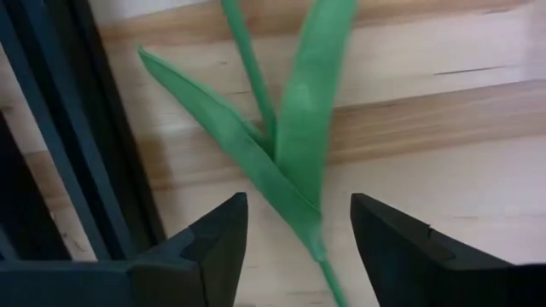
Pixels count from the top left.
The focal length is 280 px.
With a dark bar growing down from the image's top, would the green stem at x=249, y=72 stay uncovered longer than the black frame rail at x=90, y=136?
no
If the wrist rolled 180 degrees so the camera is upside down, would the green stem at x=249, y=72 show up to the right or left of the black frame rail at x=90, y=136?
left
Which half of a mirrored copy of this photo contains the black frame rail at x=90, y=136, left or right?
right
